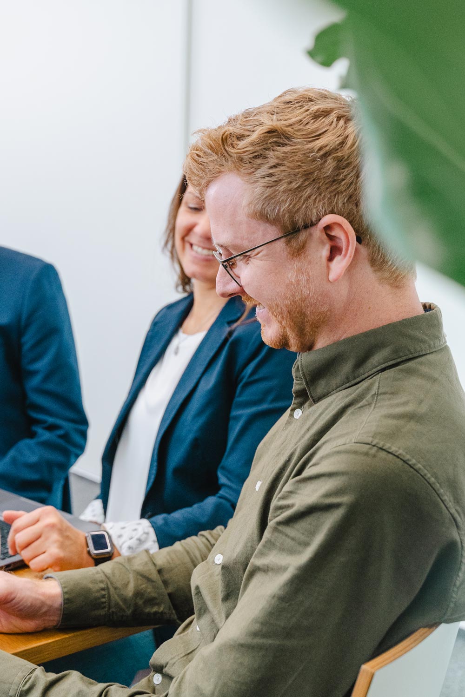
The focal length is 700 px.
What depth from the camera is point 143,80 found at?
3047mm

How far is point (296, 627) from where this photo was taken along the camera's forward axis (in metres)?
0.66

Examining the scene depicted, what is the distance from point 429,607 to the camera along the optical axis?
69cm

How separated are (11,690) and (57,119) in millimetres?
3078

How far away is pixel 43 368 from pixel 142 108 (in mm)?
1727

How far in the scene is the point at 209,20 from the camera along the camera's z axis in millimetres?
2812

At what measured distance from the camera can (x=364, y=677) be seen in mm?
606

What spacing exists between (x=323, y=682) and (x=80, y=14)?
10.7 ft

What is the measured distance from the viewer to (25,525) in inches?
45.5

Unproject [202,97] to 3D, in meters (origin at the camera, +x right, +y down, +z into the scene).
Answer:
(-0.12, -1.04, 2.91)

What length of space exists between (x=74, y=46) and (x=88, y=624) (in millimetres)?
2939

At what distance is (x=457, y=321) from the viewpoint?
7.12 feet

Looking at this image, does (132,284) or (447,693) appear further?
(132,284)

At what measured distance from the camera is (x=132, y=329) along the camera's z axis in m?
3.32

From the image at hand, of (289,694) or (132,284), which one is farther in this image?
(132,284)

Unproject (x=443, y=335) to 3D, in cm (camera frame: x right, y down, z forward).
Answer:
(24, -2, 80)

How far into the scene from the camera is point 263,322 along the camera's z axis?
3.00ft

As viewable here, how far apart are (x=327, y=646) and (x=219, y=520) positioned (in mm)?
709

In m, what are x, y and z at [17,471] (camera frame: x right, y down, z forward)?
(-0.51, 0.29, 1.66)

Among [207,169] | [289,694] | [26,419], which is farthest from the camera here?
[26,419]

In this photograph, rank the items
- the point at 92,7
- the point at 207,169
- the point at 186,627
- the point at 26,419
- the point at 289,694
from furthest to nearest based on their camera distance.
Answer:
the point at 92,7
the point at 26,419
the point at 186,627
the point at 207,169
the point at 289,694

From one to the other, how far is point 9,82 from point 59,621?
3283mm

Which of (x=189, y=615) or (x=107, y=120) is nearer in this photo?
(x=189, y=615)
